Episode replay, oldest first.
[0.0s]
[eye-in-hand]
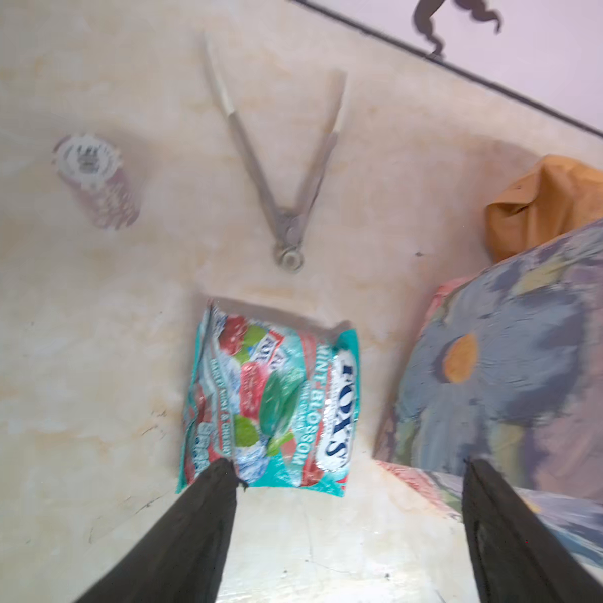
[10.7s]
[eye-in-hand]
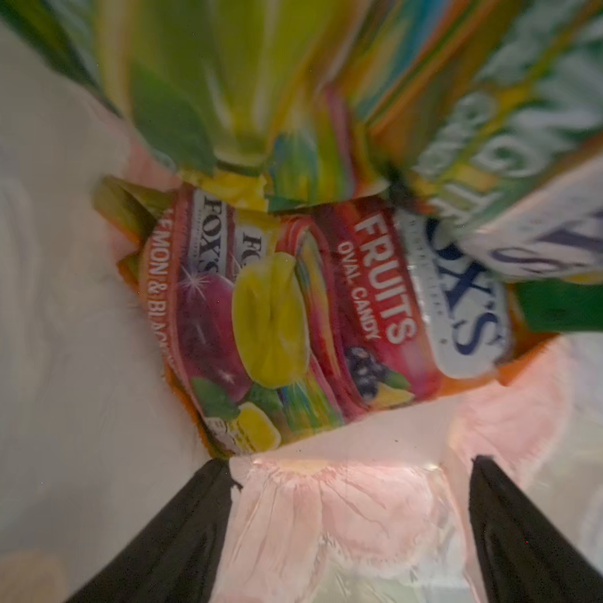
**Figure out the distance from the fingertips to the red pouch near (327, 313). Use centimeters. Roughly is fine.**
5

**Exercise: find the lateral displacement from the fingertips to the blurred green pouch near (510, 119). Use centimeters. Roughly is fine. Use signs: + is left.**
-3

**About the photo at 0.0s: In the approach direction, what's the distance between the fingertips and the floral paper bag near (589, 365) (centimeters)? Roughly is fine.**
6

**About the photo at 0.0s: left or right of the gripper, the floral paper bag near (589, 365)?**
right

